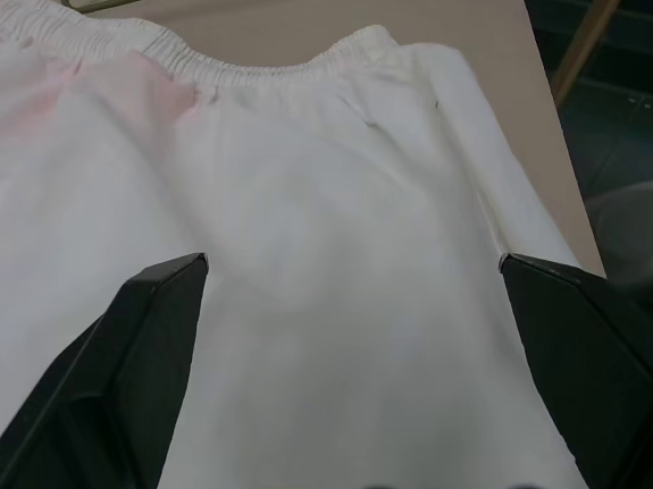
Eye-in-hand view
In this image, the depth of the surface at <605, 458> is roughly 70 millimetres.
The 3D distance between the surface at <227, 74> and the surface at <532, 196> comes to 174 millimetres.
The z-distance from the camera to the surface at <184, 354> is 86 millimetres.
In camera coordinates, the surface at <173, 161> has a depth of 219 millimetres.
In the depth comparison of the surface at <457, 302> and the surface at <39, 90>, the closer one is the surface at <457, 302>.
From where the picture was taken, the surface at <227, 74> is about 253 millimetres away.
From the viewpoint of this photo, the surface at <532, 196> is 198 millimetres away.
